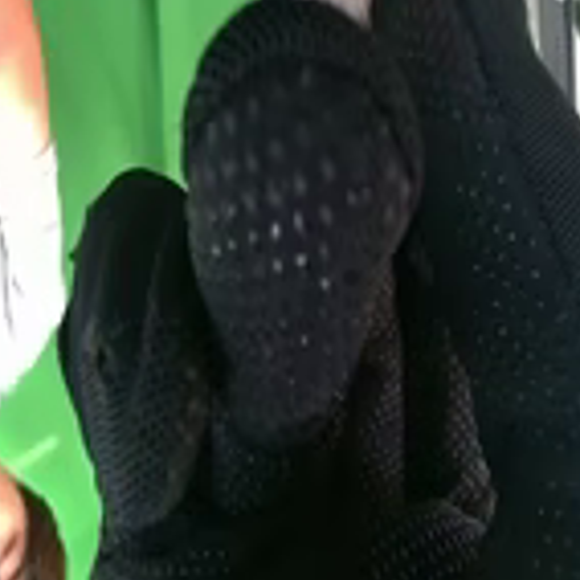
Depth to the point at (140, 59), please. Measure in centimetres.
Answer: 115.3 centimetres.
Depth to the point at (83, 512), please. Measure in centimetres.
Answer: 104.9 centimetres.
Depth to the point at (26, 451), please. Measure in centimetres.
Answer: 96.3 centimetres.
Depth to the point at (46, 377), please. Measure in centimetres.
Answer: 98.3 centimetres.
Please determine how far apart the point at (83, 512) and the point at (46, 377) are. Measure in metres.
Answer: 0.194 metres.
